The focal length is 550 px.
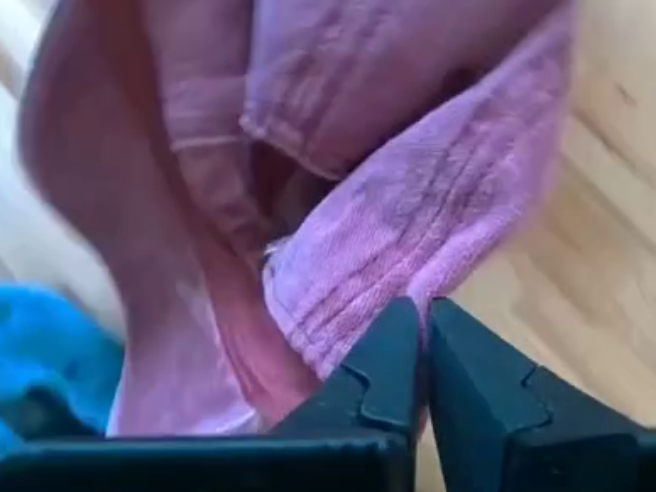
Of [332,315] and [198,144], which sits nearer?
[332,315]

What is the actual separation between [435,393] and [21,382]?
0.695 feet

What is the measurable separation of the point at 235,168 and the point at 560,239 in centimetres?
10.7

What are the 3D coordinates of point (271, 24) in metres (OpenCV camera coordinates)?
(-0.015, -0.060, 0.147)

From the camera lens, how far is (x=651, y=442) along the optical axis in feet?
0.112

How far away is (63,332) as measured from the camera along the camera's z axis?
27.7 cm

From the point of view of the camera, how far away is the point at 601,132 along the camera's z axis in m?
0.155

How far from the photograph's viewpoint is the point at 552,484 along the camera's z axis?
4.8cm

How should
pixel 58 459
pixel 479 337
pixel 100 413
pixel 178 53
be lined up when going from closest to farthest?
1. pixel 58 459
2. pixel 479 337
3. pixel 178 53
4. pixel 100 413

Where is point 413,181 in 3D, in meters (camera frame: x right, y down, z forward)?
(0.020, -0.015, 0.128)

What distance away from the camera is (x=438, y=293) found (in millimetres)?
122

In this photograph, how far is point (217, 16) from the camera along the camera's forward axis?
0.176 m

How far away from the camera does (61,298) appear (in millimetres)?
299

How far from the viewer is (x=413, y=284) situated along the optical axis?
0.405 ft

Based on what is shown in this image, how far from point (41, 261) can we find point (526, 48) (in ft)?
0.917

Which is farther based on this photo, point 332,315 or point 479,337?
point 332,315

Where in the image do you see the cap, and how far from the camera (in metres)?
(330, 173), 0.153 metres

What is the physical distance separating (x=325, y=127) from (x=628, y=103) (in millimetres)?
87
